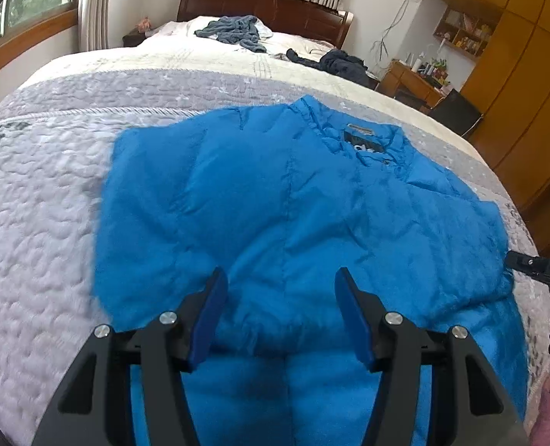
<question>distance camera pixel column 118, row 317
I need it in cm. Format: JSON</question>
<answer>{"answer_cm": 9.7}</answer>
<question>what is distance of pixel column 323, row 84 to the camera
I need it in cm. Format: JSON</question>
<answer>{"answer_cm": 45.2}</answer>
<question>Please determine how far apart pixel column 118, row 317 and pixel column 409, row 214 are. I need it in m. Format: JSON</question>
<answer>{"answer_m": 0.232}</answer>
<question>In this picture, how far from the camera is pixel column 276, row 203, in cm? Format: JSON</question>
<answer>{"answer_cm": 15.4}</answer>
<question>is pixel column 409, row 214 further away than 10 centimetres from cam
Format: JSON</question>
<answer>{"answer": true}</answer>
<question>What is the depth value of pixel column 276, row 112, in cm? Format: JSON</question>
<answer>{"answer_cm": 26.1}</answer>
